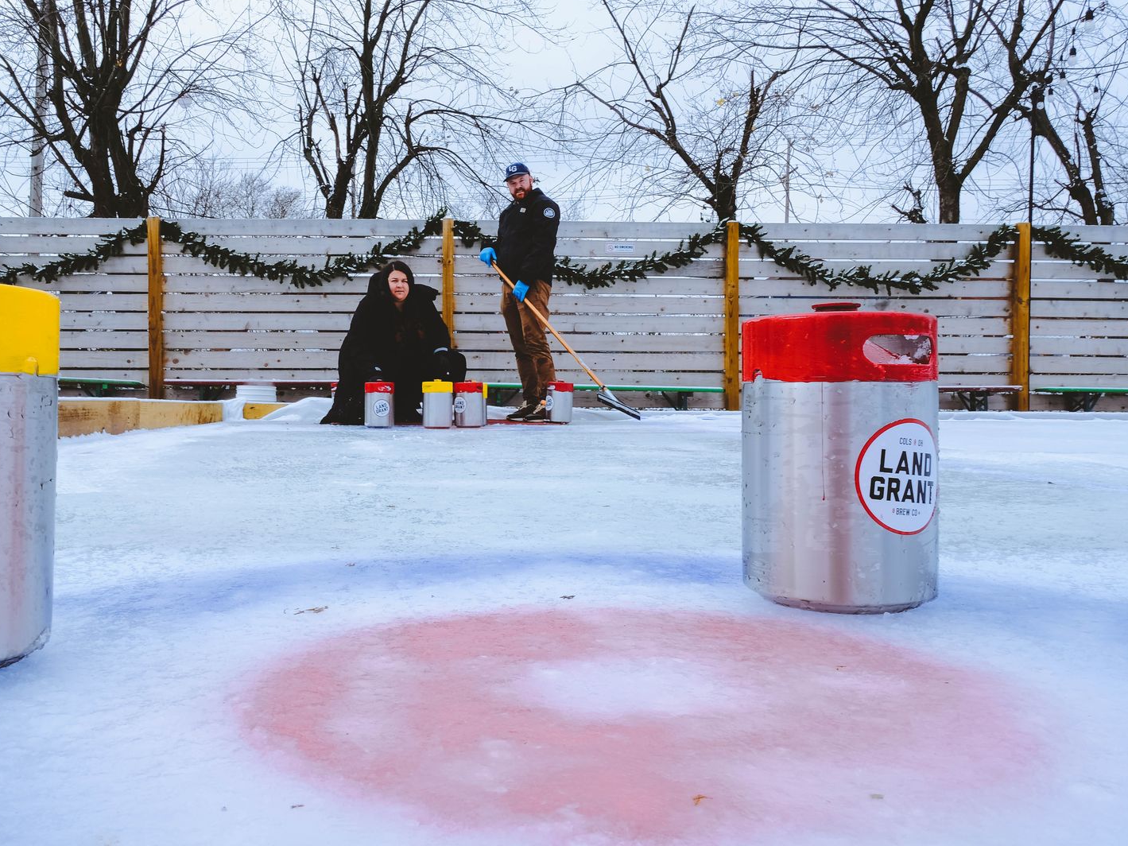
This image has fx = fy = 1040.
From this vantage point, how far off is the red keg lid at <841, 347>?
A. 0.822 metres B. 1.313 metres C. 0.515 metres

B

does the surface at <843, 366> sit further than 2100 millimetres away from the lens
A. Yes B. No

B

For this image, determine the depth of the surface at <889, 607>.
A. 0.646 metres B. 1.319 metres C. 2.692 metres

B

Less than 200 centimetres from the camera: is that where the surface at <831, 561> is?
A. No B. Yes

B

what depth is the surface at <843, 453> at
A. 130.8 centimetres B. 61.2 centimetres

A

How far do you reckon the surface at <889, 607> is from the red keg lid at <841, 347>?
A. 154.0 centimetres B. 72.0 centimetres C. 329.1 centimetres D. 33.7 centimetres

D

